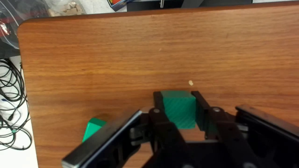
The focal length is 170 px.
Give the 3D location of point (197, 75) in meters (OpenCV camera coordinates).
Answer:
(0.052, -0.009, 0.185)

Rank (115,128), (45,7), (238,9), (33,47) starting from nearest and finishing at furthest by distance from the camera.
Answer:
(115,128), (238,9), (33,47), (45,7)

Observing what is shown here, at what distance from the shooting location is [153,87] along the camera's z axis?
19.1 centimetres

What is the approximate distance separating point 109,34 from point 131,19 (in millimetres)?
28

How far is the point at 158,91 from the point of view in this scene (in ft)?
0.58

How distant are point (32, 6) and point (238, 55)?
915 millimetres

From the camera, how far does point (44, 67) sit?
196mm

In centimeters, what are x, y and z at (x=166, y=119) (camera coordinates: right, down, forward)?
(1.1, 2.3, 11.3)

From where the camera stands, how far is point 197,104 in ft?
0.50

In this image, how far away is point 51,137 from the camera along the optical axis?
211 mm

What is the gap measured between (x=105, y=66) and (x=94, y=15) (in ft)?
0.19

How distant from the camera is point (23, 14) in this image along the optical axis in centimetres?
72.6

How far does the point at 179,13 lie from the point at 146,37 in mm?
41

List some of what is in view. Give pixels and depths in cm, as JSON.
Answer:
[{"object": "cube", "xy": [180, 113], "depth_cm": 15.9}]

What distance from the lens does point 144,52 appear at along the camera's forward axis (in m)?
0.18

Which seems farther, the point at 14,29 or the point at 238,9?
the point at 14,29

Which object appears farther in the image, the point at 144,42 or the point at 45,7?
the point at 45,7

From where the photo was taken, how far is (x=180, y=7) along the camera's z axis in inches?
31.22
